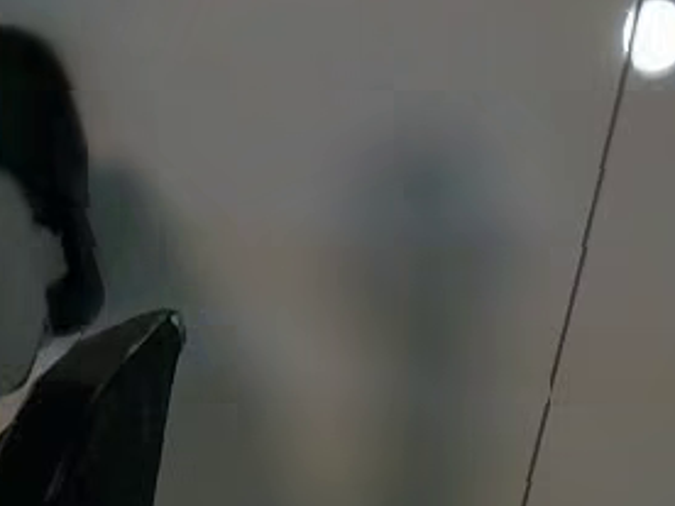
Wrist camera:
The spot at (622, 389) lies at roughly 0.705 meters from the camera.
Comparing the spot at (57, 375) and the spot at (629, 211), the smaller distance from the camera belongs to the spot at (57, 375).
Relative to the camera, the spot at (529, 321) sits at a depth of 0.683 meters.
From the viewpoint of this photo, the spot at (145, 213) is 0.621 meters away.
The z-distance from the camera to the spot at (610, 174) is 0.661 meters.
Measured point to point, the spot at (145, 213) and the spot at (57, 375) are 0.540 meters apart.
